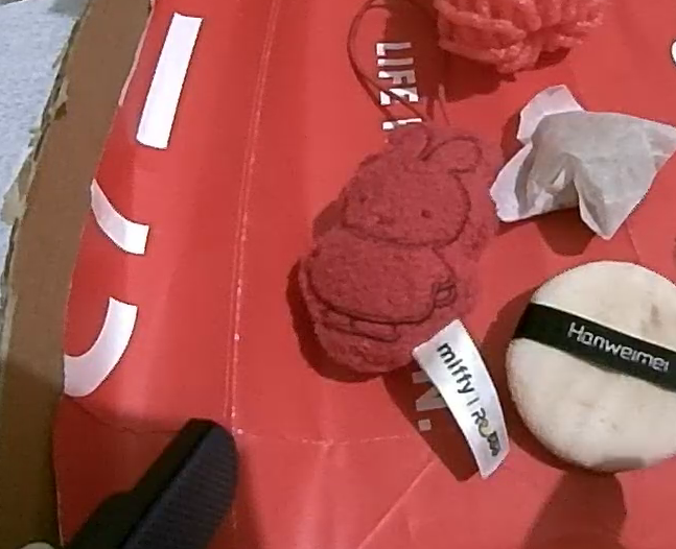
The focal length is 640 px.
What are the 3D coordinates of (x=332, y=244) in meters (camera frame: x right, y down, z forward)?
(-0.001, -0.007, 0.154)

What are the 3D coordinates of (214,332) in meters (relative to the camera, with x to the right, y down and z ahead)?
(-0.032, 0.015, 0.161)

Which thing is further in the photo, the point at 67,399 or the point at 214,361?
the point at 214,361

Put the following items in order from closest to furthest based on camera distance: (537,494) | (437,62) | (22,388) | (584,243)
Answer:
(22,388) → (537,494) → (584,243) → (437,62)

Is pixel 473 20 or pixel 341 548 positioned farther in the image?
pixel 473 20

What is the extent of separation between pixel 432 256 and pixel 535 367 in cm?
3.6

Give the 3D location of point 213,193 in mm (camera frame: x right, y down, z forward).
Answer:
(-36, -22, 181)

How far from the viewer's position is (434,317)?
0.468 ft

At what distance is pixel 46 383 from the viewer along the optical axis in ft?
0.41

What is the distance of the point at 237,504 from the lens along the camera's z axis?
14.3cm

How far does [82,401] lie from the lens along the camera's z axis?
137 millimetres

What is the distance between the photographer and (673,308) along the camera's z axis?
5.65 inches

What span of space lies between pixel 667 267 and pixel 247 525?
0.427 ft

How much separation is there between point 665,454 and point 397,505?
0.06 meters

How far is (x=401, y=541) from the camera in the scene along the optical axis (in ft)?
0.46

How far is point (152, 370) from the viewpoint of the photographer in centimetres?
15.7

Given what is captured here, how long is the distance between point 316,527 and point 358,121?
12.6cm

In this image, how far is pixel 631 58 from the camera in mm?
203

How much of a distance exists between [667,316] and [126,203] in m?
0.15

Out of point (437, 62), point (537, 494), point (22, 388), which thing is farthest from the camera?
point (437, 62)

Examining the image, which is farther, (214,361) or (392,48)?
(392,48)

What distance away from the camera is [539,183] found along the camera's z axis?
164mm
